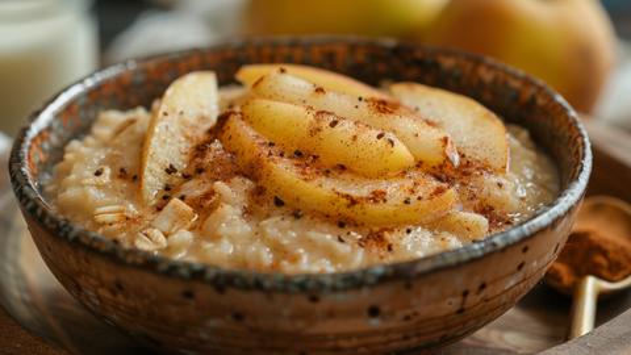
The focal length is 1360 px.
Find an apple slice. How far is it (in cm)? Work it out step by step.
Pixel: (335, 184)
Endpoints: (222, 142), (443, 213)
Span in the image = √((443 - 222)² + (213 - 142)²) = 232 px
Real span ≈ 6.5 cm
Depth = focal length · real span / span in the image = 1360 · 6.5 / 232 = 38.1 cm
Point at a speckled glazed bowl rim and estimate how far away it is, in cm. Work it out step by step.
Pixel: (262, 278)
Endpoints: (13, 187), (577, 199)
Span in the image = √((577 - 13)² + (199 - 187)²) = 564 px
Real span ≈ 14.6 cm
Depth = focal length · real span / span in the image = 1360 · 14.6 / 564 = 35.2 cm
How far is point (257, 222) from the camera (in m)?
0.376
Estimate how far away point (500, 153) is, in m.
0.413
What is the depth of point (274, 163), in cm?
38.5
